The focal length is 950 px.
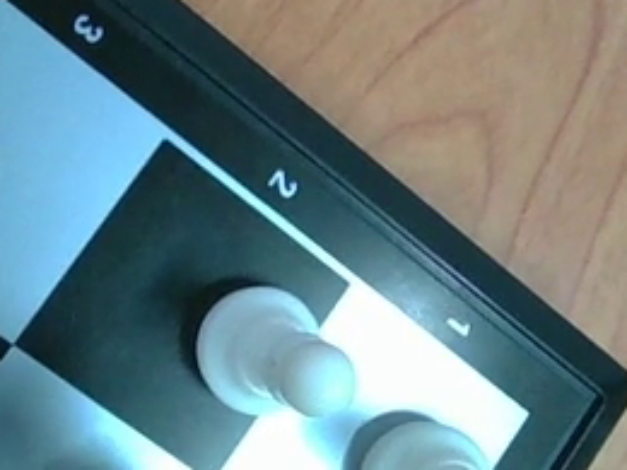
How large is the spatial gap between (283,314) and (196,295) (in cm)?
1.1

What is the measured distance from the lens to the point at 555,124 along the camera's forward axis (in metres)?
0.158

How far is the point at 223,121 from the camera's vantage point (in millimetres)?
119

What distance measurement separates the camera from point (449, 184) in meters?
0.151

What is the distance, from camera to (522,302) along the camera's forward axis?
0.138 meters

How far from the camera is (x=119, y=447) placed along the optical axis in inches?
4.57

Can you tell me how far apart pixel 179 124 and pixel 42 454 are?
0.145 ft

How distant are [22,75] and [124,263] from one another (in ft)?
0.086

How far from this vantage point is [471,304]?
0.443ft

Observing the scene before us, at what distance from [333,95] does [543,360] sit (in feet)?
0.156

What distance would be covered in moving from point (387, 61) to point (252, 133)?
0.110 feet

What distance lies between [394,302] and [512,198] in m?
0.035

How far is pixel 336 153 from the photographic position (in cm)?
12.6

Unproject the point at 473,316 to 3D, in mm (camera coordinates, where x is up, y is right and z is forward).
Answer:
(-11, 21, 135)

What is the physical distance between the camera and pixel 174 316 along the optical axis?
118mm

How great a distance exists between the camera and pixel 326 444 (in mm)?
127

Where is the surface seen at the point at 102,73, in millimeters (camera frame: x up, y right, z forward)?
(20, -26, 113)

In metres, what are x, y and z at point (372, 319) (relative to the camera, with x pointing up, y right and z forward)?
(-0.011, 0.007, 0.129)

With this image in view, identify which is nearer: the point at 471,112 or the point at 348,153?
the point at 348,153
